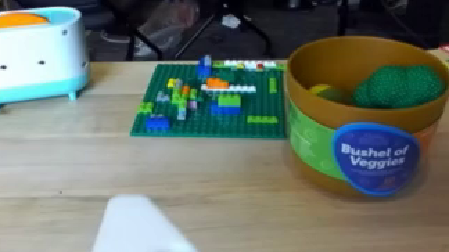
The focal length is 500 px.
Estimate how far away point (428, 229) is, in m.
0.422
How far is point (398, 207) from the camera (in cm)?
44.5
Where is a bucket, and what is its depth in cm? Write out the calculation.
Location: (358, 146)
Edges: (287, 104), (435, 128)
Size in the image = sqrt((435 - 287)^2 + (128 - 104)^2) = 150 px
True size ≈ 12.2 cm
Distance from the camera = focal length * true size / size in the image = 500 * 12.2 / 150 = 40.7 cm
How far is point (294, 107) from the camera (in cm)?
43.8
